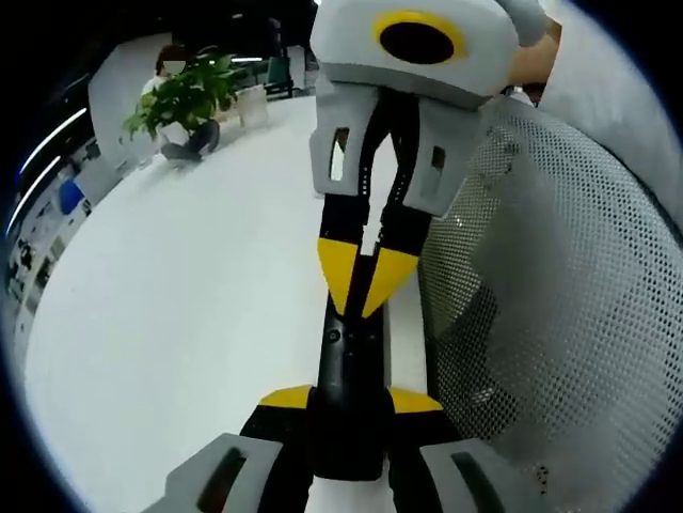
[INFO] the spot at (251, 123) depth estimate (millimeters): 511
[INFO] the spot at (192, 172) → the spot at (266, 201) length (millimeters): 293
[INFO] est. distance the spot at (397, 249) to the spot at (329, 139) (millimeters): 71
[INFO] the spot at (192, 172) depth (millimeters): 376
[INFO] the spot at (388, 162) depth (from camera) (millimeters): 335
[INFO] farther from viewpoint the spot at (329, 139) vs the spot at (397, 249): spot at (397, 249)
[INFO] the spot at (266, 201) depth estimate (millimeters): 276
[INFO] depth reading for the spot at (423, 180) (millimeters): 106
